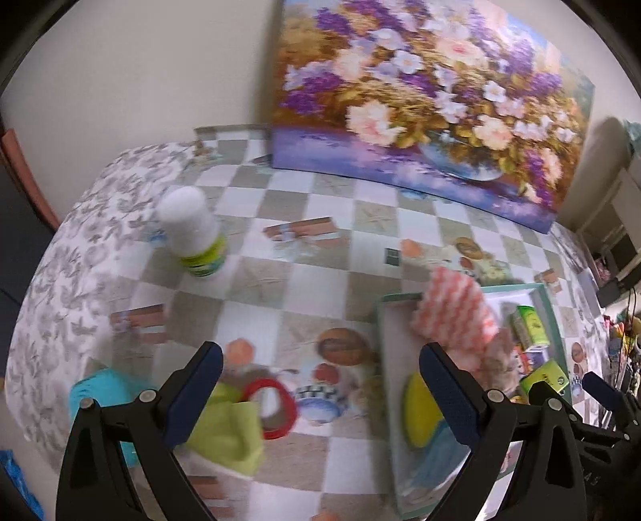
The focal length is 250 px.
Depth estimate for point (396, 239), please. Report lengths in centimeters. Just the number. 31.9
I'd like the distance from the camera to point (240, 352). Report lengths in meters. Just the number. 0.234
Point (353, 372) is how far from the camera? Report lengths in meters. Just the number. 0.231
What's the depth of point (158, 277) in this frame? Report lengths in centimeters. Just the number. 26.8
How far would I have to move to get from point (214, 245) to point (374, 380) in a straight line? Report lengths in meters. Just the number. 0.214
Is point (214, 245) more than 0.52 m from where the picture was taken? no
